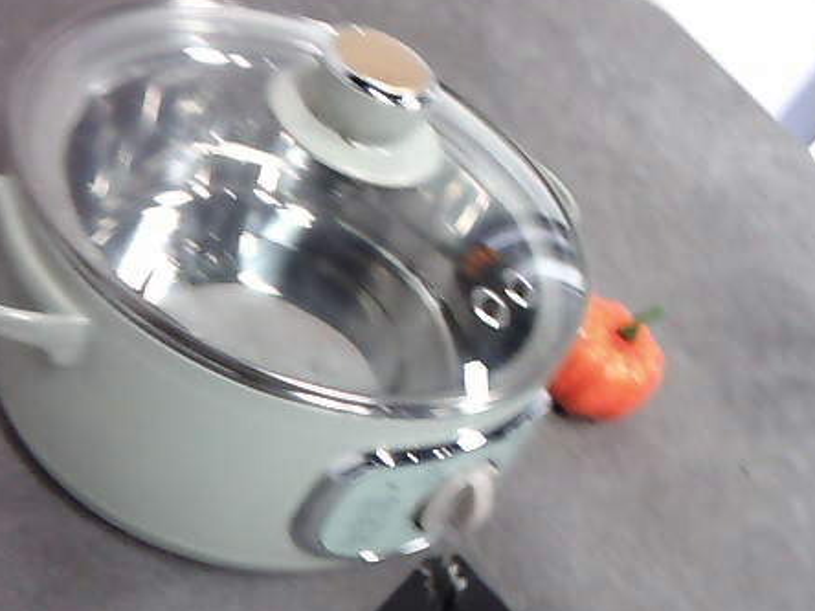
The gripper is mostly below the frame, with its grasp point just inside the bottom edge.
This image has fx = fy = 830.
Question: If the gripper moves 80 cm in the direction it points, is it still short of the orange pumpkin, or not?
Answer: nope

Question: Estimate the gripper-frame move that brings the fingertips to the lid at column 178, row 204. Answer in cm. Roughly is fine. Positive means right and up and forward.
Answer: -13, 3, 30

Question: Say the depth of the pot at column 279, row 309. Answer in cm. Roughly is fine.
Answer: 47

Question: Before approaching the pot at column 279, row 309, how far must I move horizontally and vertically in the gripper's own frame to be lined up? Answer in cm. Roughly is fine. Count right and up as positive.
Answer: -9, -4

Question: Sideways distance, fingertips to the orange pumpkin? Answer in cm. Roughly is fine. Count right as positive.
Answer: 10

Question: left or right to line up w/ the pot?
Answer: left

